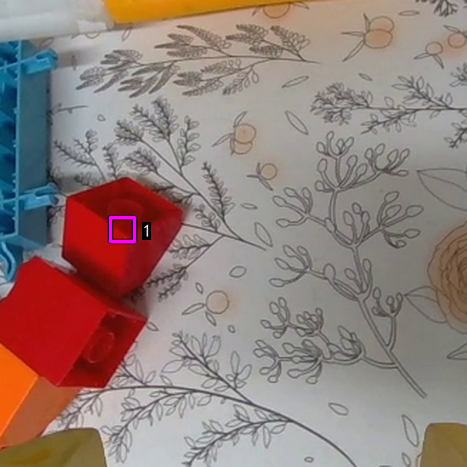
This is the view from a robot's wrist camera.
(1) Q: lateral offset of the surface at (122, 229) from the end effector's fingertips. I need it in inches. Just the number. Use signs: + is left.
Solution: 1.9
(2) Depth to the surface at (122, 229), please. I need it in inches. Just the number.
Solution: 7.8
